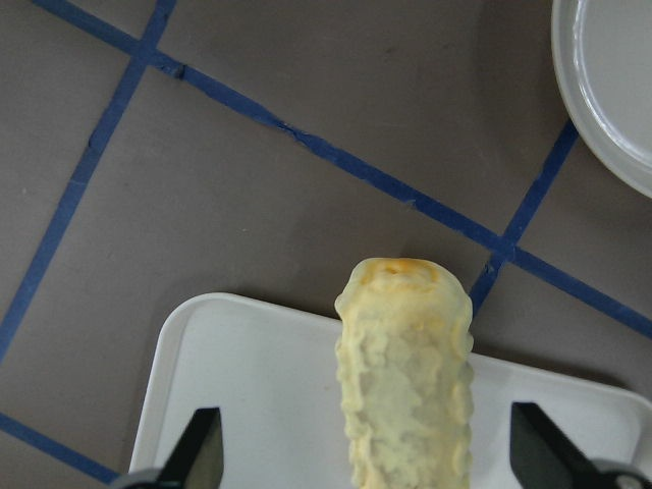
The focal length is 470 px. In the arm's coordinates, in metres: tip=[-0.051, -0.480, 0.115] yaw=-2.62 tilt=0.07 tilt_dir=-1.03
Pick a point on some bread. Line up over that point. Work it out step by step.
Bread: at (403, 308)
Where the gripper would land: (352, 354)
Gap right in the picture: about 0.025 m
Gap up in the picture: about 0.025 m
Picture right, in the arm's axes = (cos(yaw), sin(yaw)) = (cos(-2.62), sin(-2.62)) = (-0.867, -0.498)
Picture up, in the arm's axes = (-sin(yaw), cos(yaw)) = (0.498, -0.867)
Move = gap right * picture right + gap up * picture up = 0.025 * (-0.867, -0.498) + 0.025 * (0.498, -0.867) = (-0.009, -0.034) m
Target = tip + move = (-0.051, -0.480) + (-0.009, -0.034) = (-0.060, -0.514) m
Length of the move = sqrt((-0.009)^2 + (-0.034)^2) = 0.035 m
Lined up before the move (within 0.02 m)? 0.035 >= 0.02, so no
